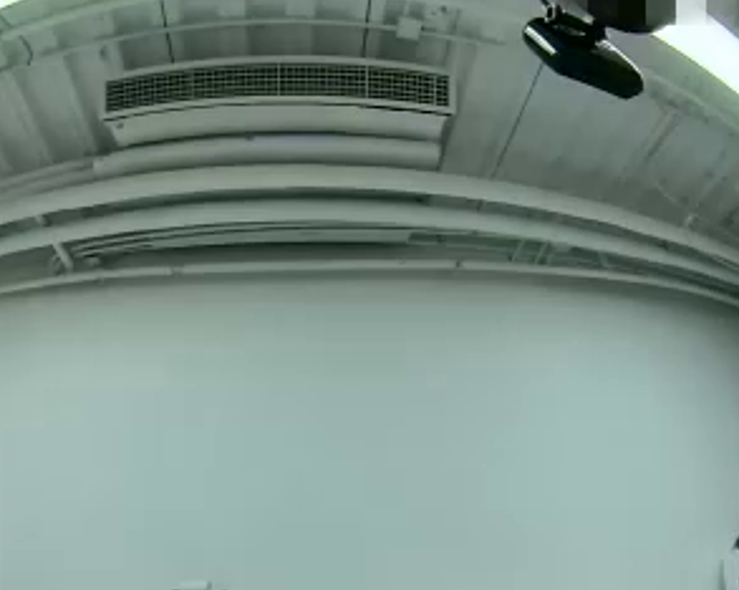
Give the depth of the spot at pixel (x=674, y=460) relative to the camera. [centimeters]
152.0
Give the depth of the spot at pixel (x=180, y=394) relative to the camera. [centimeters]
135.6
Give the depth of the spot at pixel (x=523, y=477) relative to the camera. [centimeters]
134.5
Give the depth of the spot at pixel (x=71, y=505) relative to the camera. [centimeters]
99.9
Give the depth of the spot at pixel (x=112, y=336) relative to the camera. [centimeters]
148.2
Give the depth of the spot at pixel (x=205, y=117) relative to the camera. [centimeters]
136.3
